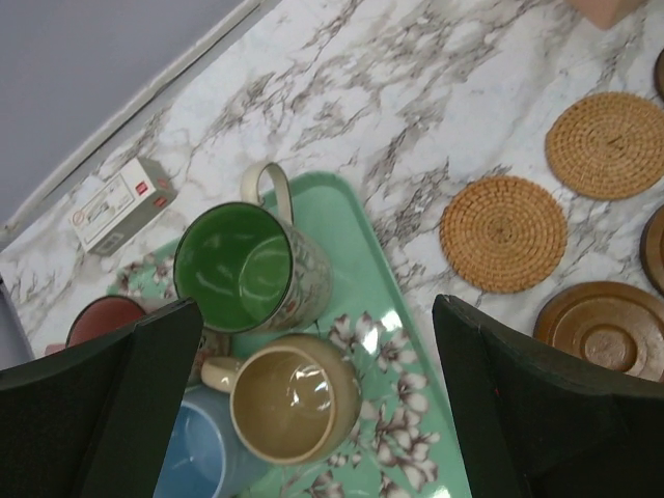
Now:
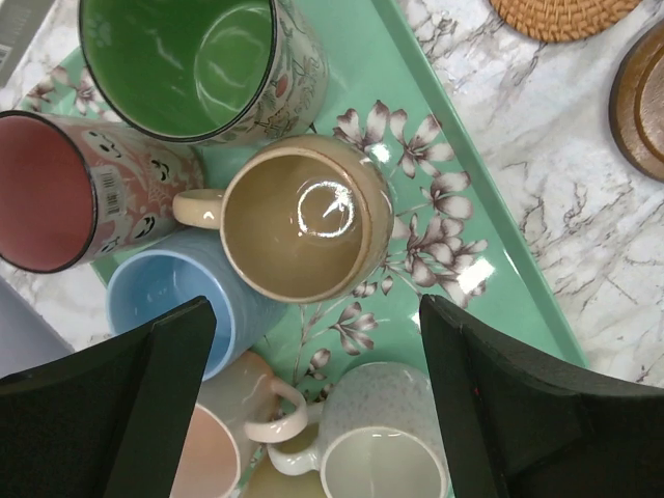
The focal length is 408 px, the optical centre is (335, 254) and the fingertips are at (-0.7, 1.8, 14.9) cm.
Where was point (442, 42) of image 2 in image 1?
[414, 278]
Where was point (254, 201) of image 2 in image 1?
[262, 374]
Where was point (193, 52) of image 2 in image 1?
[242, 263]
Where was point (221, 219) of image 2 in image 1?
[233, 386]
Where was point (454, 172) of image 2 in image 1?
[417, 374]
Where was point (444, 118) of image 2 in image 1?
[411, 332]
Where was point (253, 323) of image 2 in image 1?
[240, 474]
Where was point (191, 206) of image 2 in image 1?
[214, 371]
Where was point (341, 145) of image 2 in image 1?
[328, 346]
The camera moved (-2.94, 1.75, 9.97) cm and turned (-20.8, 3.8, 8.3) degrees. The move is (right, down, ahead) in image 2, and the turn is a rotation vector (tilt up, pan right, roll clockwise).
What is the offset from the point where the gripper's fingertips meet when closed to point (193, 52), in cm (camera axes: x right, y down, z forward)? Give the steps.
In image 1: (242, 263)
Lens distortion: small
With the camera's turn undone = (242, 263) rotated by (20.8, -3.8, -8.3) degrees = (198, 125)
Shift in y = 125 - 52 = 73 px
Pixels from centre = 125 - 254 = -129 px
Depth = (focal length × move down - pixels from centre × move ahead) / shift = (408 × 1.75 - (-129) × 9.97) / 73 = (714 - (-1286.13)) / 73 = 2000.13 / 73 = 27.4 cm
Right of the camera ≈ -9.7 cm
Down from the camera ≈ -13.7 cm
From the fingertips = (right, down, depth) - fingertips = (-9.7, -13.7, 27.4) - (-0.7, 1.8, 14.9) = (-9.0, -15.5, 12.5) cm
Between the fingers? no
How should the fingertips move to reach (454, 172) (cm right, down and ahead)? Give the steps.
In image 1: (417, 374)
Lens distortion: small
With the camera's turn undone = (417, 374) rotated by (20.8, -3.8, -8.3) degrees = (392, 212)
Shift in x = 392 - 454 = -62 px
Pixels from centre = 392 - 335 = 57 px
Depth = (focal length × move right - pixels from centre × move ahead) / shift = (408 × (-2.94) - 57 × 9.97) / (-62) = (-1199.52 - 568.29) / (-62) = -1767.81 / (-62) = 28.5 cm
Right of the camera = (x - centre x) × depth / focal length = (454 - 335) × 28.5 / 408 = 8.3 cm
Down from the camera = (y - centre y) × depth / focal length = (172 - 254) × 28.5 / 408 = -5.7 cm
From the fingertips = (right, down, depth) - fingertips = (8.3, -5.7, 28.5) - (-0.7, 1.8, 14.9) = (9.0, -7.5, 13.6) cm
Between the fingers? no
